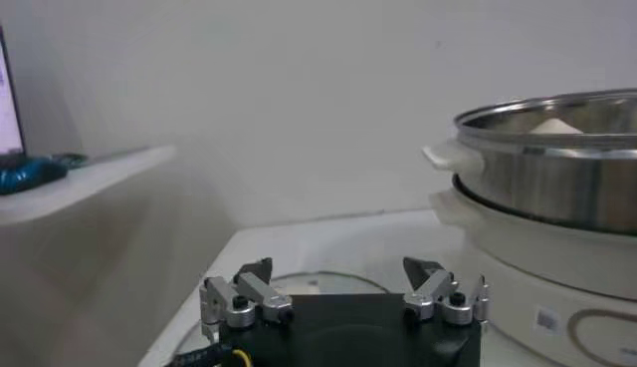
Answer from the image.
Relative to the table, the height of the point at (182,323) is 0.0 centimeters.
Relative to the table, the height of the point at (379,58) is 31.1 centimeters.
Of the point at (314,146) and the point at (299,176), the point at (299,176) is lower.
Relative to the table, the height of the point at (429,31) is 34.6 centimeters.
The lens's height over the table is 28.0 centimeters.
